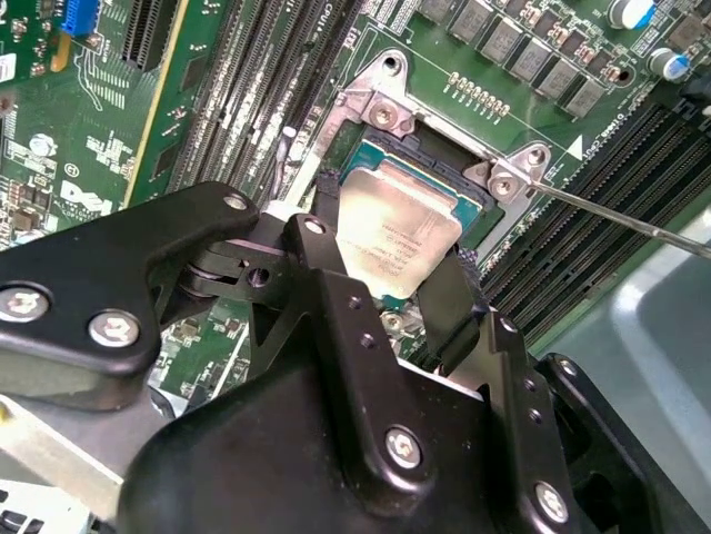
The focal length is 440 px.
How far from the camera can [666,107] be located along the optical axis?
12.9 cm

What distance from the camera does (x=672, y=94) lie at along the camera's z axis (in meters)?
0.128

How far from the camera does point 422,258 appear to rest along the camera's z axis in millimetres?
154

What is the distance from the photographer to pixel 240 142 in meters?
0.146

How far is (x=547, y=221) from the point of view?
0.156m

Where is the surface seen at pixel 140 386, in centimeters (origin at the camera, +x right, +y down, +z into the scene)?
(-3.1, 1.8, 6.3)

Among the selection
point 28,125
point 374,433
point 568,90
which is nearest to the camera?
point 374,433

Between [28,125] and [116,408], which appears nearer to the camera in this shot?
[116,408]

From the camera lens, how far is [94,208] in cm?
16.8

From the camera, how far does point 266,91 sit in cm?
13.7

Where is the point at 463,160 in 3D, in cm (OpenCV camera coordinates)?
(3.7, -3.5, 14.7)

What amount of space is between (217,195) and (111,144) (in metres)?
0.076

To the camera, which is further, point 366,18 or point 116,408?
point 366,18

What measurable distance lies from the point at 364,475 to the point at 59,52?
14.3 cm

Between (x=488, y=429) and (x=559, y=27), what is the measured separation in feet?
0.363

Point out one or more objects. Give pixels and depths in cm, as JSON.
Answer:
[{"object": "cpu", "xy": [393, 234], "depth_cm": 14.8}]

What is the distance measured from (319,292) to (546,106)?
0.326 ft

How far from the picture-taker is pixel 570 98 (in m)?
0.129
